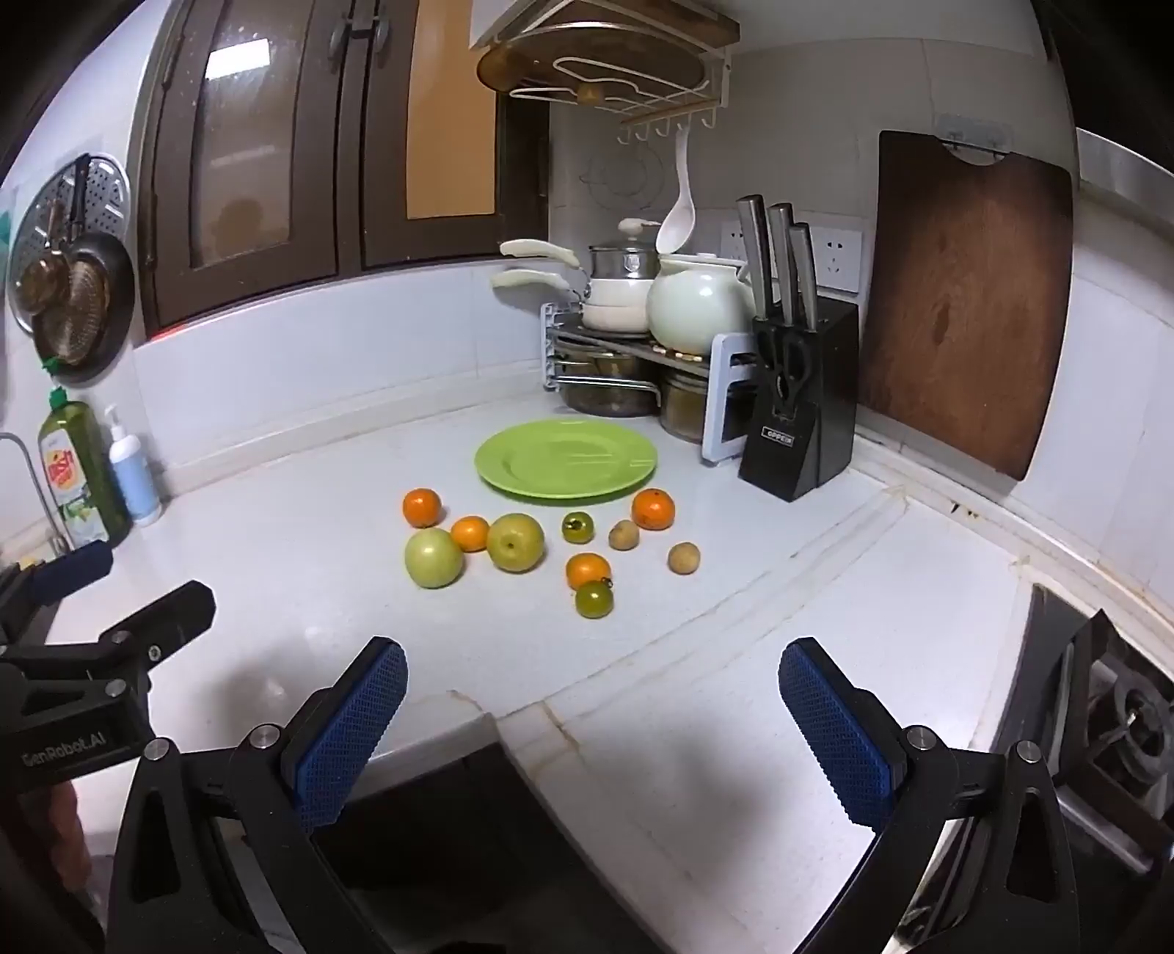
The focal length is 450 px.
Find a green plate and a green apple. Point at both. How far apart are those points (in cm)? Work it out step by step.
Green plate: pixel (552, 459), depth ≈ 56.9 cm
Green apple: pixel (515, 544), depth ≈ 36.3 cm
Gap in the image plane ≈ 9.0 cm
Depth gap = 56.9 - 36.3 = 20.6 cm
Distance = √(gap in the image plane² + depth gap²) = √(9.0² + 20.6²) = 22.5 cm
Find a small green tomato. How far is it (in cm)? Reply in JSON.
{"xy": [577, 525], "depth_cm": 41.6}
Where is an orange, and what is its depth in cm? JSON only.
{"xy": [654, 511], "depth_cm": 42.6}
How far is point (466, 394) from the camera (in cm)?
74.5
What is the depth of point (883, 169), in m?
0.359
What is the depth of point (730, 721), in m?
0.255
